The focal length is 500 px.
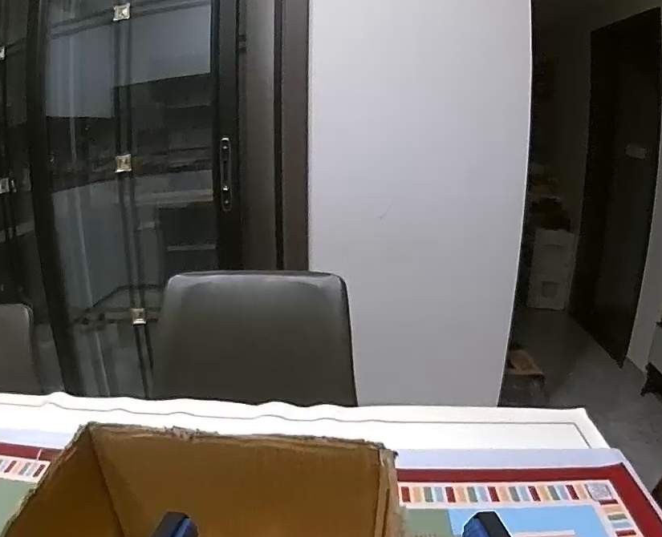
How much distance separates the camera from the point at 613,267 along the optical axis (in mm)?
2715

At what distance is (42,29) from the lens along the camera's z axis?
4.305 feet

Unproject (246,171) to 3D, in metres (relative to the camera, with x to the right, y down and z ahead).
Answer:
(-0.240, -0.289, 1.413)

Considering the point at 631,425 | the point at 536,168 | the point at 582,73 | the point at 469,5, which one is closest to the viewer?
the point at 469,5

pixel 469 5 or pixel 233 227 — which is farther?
pixel 233 227

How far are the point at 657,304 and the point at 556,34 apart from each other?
214.3 cm

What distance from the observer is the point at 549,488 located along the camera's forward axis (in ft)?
1.544

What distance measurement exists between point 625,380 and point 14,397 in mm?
2674

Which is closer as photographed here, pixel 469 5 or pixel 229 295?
pixel 229 295

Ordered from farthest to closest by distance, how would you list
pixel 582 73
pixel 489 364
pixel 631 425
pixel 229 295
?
pixel 582 73, pixel 631 425, pixel 489 364, pixel 229 295

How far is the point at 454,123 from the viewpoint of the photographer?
1.246 metres

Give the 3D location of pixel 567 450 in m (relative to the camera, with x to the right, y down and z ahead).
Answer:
(0.303, 0.217, 0.543)

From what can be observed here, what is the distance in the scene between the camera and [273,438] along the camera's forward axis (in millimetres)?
319

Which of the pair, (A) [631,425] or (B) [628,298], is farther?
(B) [628,298]

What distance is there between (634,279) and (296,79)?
2.187m

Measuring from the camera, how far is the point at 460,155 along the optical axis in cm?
126.6

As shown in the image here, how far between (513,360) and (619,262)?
4.280 feet

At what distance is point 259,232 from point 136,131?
505 millimetres

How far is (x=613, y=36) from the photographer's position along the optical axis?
2.557m

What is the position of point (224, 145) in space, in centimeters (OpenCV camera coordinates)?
(-30.1, -36.5, 138.2)

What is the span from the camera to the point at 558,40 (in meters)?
3.109

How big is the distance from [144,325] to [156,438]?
4.377ft

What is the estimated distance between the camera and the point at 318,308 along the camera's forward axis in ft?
2.965
